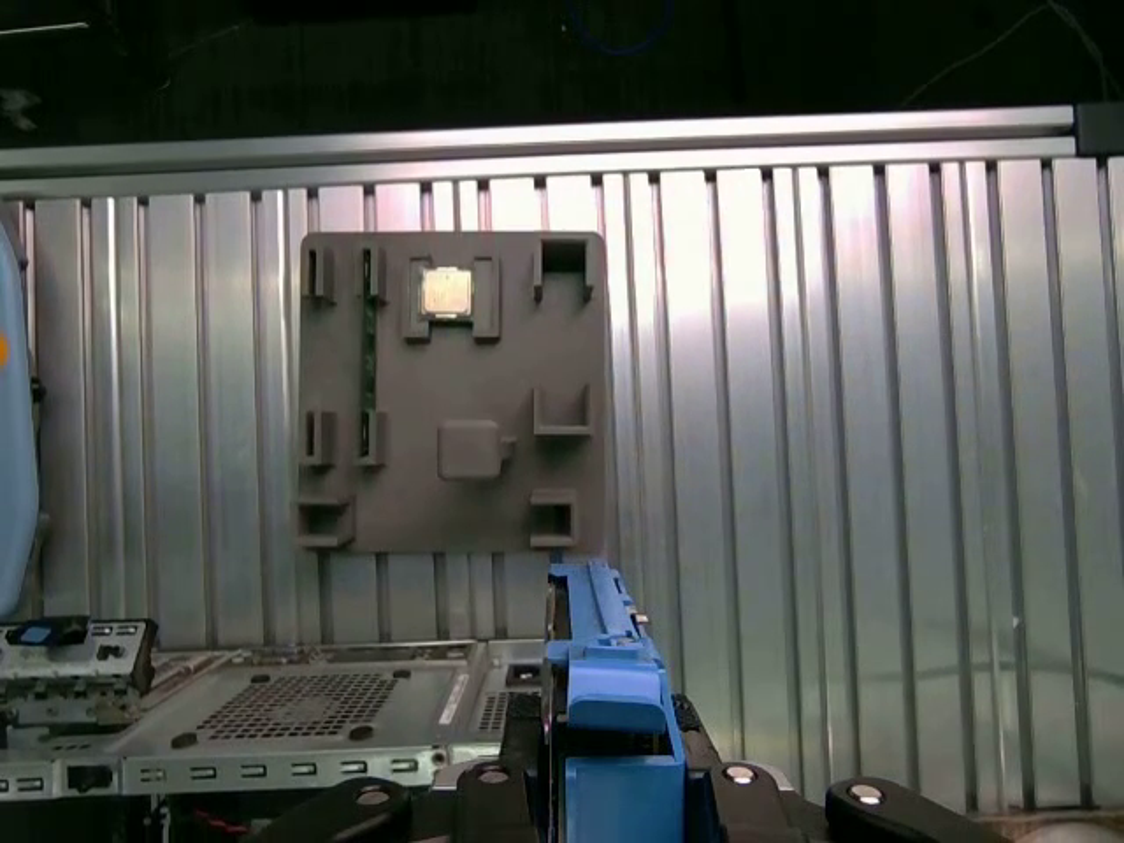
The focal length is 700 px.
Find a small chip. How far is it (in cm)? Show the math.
Pixel: (446, 285)
Opposite edges: (446, 267), (446, 318)
Size in the image = 318 - 267 = 51 px
Real size ≈ 3.4 cm
Distance = focal length · real size / size in the image = 700 · 3.4 / 51 = 46.7 cm
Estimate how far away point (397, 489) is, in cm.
46.6
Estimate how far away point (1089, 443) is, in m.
0.478
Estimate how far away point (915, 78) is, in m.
1.325
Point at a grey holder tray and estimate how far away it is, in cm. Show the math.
Pixel: (453, 373)
Opposite edges: (451, 551), (453, 235)
Size in the image = √((453 - 451)² + (551 - 235)²) = 316 px
Real size ≈ 21.3 cm
Distance = focal length · real size / size in the image = 700 · 21.3 / 316 = 47.2 cm
